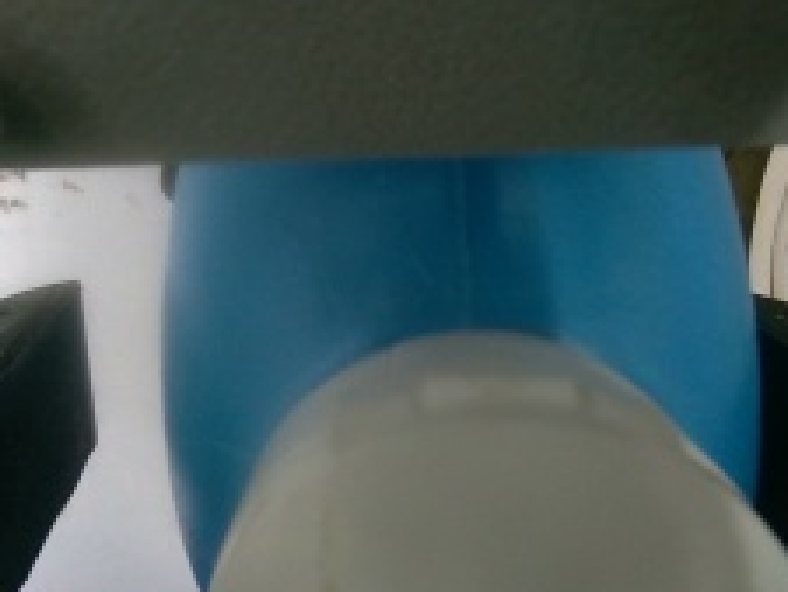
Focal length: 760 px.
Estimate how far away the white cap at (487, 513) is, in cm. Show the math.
Physical size ~ 3.8 cm
Opposite edges: (239, 513), (751, 513)
Size in pixels = 751 - 239 = 512 px
Depth = focal length * physical size / size in pixels = 760 * 3.8 / 512 = 5.6 cm
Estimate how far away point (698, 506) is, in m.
0.055
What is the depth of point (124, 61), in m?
0.045
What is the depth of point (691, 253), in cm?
8.1
